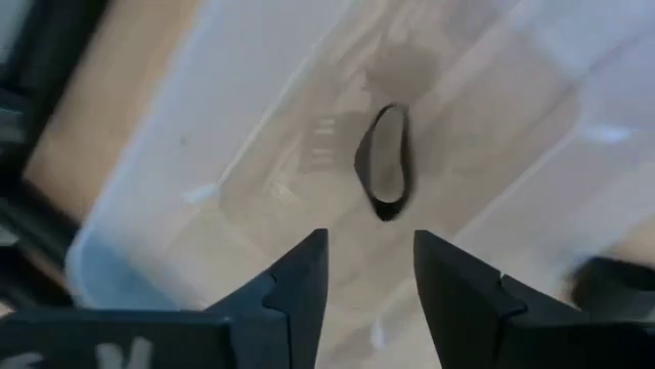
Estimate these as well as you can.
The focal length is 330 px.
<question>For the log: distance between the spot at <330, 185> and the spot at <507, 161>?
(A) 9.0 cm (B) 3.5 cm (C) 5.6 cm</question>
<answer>(A)</answer>
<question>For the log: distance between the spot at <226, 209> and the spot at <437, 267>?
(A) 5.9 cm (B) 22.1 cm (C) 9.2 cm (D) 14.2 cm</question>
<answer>(D)</answer>
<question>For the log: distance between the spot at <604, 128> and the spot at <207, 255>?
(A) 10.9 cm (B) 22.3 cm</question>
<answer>(B)</answer>
